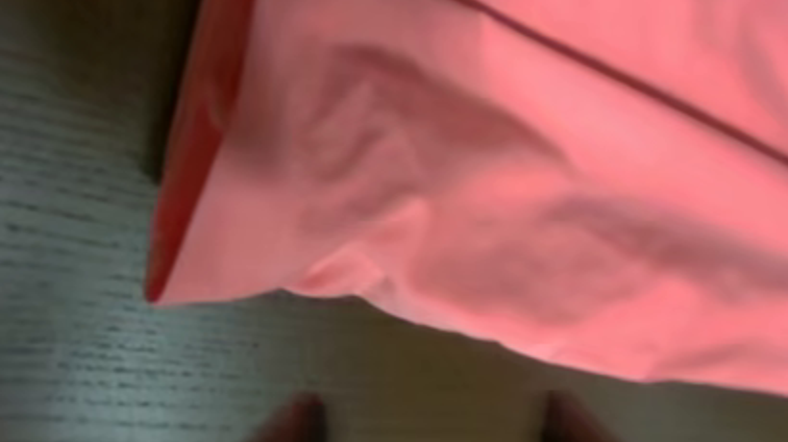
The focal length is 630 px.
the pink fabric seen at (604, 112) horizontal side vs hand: right
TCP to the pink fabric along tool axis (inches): 5.0
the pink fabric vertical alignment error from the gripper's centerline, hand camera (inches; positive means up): 0.3
